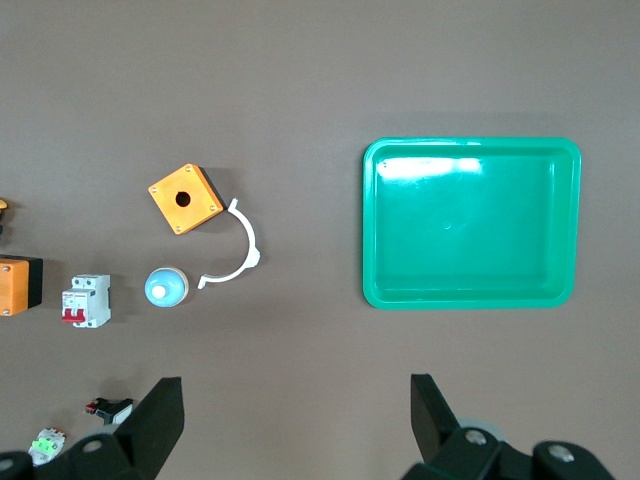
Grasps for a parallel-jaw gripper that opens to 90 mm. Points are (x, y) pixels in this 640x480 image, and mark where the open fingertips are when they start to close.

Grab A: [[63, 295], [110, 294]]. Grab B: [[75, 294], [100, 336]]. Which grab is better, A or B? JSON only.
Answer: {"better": "A", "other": "finger_hits_object"}

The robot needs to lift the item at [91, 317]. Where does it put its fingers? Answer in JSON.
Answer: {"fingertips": [[61, 304], [112, 292]]}

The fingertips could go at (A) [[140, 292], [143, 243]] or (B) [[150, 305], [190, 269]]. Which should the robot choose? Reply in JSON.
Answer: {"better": "B", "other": "misses"}

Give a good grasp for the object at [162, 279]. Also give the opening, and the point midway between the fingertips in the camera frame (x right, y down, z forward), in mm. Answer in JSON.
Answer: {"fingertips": [[156, 263], [183, 306]], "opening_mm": 81, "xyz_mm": [-242, 69, 611]}

